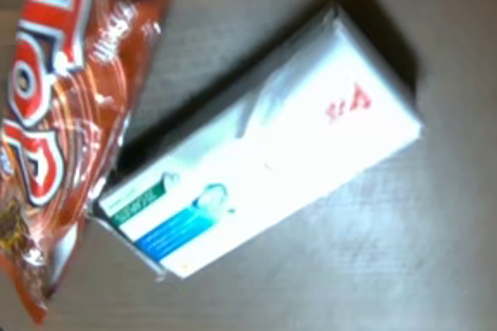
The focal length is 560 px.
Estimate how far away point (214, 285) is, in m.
0.275
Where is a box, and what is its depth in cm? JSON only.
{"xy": [316, 118], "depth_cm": 19.3}
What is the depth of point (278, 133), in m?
0.197
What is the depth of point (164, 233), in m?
0.224
